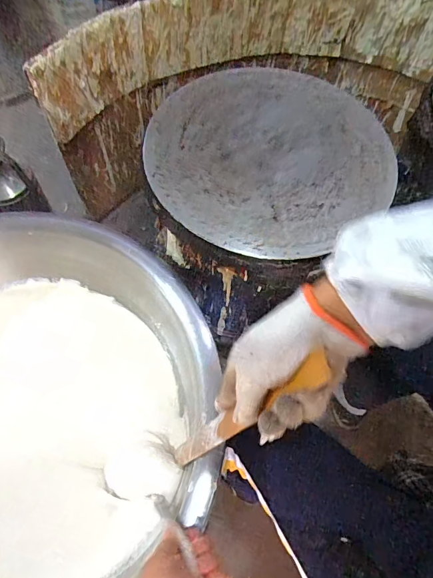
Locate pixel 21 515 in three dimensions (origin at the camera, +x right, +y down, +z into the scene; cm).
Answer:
(-29.0, 33.7, 56.6)

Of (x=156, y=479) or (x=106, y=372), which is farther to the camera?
(x=106, y=372)

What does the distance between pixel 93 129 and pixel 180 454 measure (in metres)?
0.91

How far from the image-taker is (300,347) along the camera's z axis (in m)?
0.29

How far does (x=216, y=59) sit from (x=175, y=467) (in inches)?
43.16

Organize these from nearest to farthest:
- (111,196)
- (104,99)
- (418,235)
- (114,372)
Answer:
(418,235) → (114,372) → (104,99) → (111,196)

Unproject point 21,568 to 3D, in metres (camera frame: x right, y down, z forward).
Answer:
(-0.274, 0.393, 0.534)

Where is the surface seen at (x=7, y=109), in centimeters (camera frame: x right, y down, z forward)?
(-100.3, -86.2, 182.3)

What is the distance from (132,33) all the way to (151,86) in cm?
16.3

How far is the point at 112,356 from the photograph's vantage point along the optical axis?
71.6 centimetres

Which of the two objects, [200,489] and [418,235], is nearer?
[418,235]

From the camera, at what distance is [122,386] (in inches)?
27.02

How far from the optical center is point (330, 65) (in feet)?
3.89

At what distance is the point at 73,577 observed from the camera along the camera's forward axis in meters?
0.53

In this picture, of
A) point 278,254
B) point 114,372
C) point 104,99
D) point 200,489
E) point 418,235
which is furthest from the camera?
point 104,99

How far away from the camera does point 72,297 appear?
2.403 feet

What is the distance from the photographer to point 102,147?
3.756 ft

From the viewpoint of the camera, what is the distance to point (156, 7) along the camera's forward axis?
0.94 m

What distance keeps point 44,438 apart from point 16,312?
238 millimetres

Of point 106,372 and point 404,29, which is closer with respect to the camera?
point 106,372

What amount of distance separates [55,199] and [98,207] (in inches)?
16.06

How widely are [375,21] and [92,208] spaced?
1011mm

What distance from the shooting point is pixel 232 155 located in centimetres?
57.8
